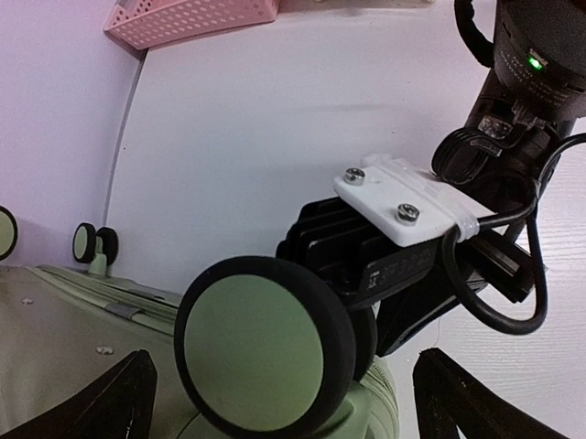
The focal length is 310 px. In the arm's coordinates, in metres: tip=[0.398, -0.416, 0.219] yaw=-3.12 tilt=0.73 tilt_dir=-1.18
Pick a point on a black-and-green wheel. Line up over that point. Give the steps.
Black-and-green wheel: pixel (266, 343)
Where the gripper would land: (283, 374)
Offset right in the image ~ 0.000 m
Offset up in the image ~ 0.014 m
Image right, in the arm's axes = (cos(yaw), sin(yaw)) = (cos(-3.12), sin(-3.12)) = (-1.000, -0.022)
Image up, in the arm's axes = (-sin(yaw), cos(yaw)) = (0.022, -1.000)
Move = offset right * image right + offset up * image up = 0.000 * (-1.000, -0.022) + 0.014 * (0.022, -1.000) = (0.000, -0.014) m
Goal = tip + move = (0.398, -0.416) + (0.000, -0.014) = (0.398, -0.430) m
Distance to move = sqrt(0.000**2 + (-0.014)**2) = 0.014 m
Lined up already (within 0.02 m)? 0.014 < 0.02, so yes
